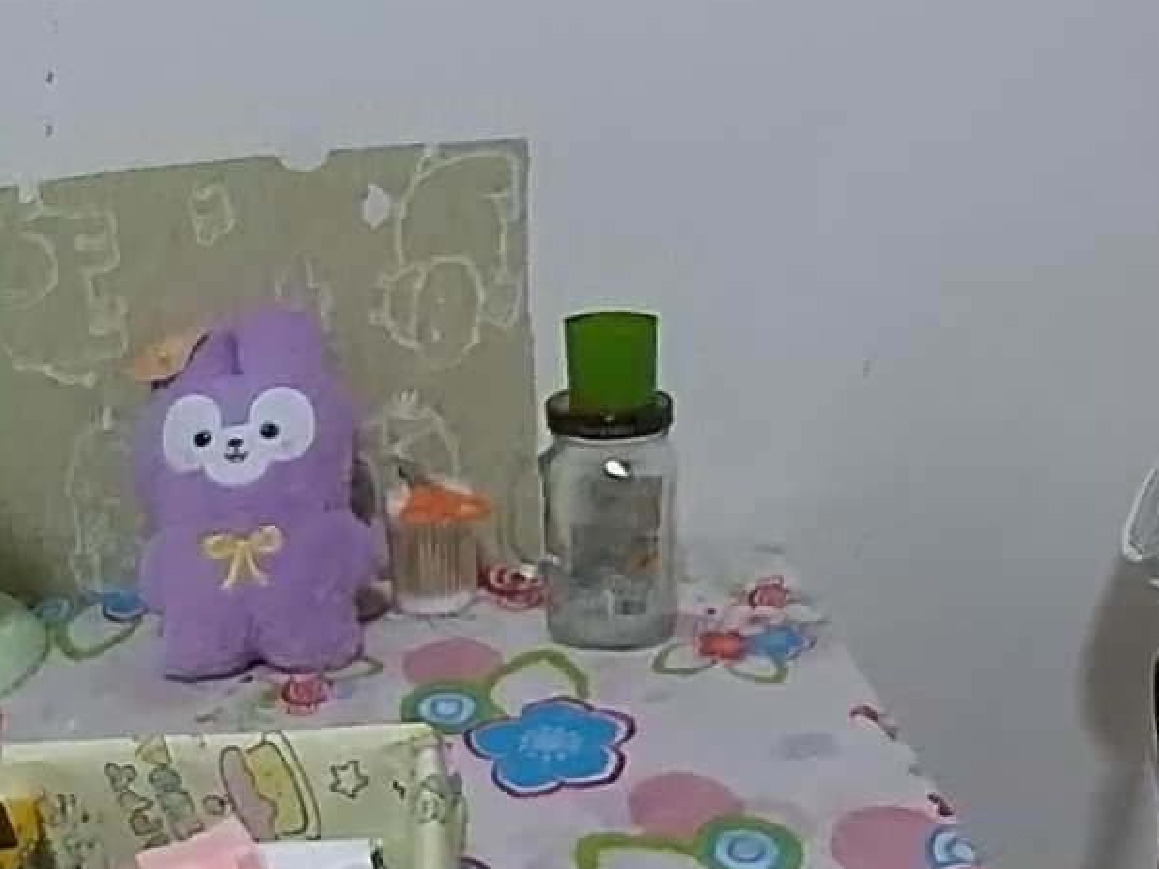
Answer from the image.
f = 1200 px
If the purple plush bunny must end up exactly halfway across the photo, which way does it travel, right or left?
Answer: right
Where would the purple plush bunny land, bottom or top, once the image is given a quarter-turn counterclockwise?
Answer: bottom
